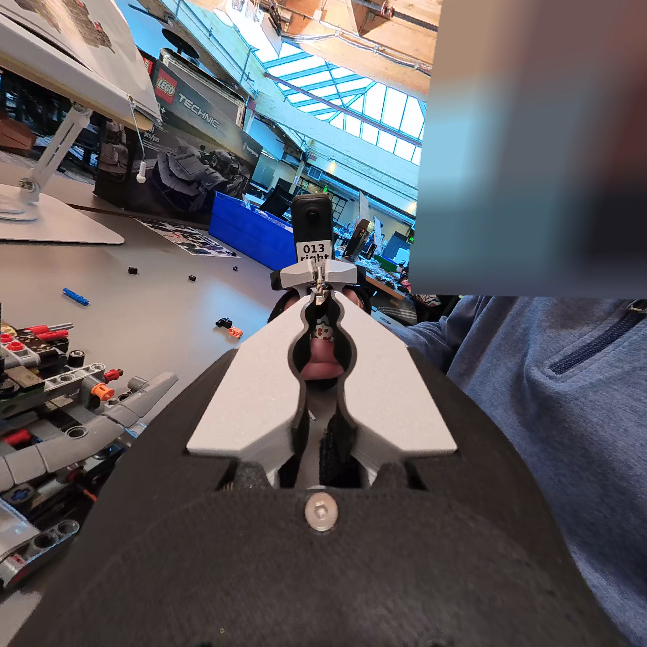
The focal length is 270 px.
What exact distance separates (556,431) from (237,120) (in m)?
1.147

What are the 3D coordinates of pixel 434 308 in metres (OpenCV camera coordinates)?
(0.837, -0.113, 2.047)

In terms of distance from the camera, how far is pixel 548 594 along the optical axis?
4.0 cm

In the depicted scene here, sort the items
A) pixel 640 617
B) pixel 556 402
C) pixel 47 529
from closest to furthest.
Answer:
pixel 47 529
pixel 640 617
pixel 556 402

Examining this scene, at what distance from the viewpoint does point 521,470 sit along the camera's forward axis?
0.059 metres

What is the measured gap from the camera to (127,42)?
373mm

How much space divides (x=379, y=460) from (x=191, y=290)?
36.5 centimetres

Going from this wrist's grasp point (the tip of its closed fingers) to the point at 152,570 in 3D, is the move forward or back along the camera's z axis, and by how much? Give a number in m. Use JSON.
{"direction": "back", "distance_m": 0.109}

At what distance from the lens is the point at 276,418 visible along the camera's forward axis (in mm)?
71

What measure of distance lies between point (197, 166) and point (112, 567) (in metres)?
0.761

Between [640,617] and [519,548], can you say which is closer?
[519,548]

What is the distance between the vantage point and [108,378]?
6.70 inches

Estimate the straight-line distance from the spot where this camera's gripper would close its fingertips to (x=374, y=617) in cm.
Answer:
12.7

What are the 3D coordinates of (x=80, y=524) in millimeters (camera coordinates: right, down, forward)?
(-105, 87, 117)

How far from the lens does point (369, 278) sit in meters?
1.788

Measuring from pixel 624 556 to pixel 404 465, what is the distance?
0.186m

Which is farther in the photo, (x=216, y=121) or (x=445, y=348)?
(x=216, y=121)

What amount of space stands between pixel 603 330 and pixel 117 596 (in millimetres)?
279

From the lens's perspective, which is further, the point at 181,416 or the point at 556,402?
the point at 556,402

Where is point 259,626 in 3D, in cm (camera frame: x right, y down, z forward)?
(-0.9, 4.2, 3.8)

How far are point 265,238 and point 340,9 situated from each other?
16.437ft

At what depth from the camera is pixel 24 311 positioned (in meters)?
0.206

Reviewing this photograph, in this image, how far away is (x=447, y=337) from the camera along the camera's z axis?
0.395 m

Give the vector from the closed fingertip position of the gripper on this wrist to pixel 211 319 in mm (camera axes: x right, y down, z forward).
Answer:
(-135, 11, 174)

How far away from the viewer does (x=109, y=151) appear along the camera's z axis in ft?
1.653

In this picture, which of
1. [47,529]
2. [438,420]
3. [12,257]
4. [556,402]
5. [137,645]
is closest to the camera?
[137,645]

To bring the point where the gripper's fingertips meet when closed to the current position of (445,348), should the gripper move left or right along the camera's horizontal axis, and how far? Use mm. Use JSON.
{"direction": "right", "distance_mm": 171}
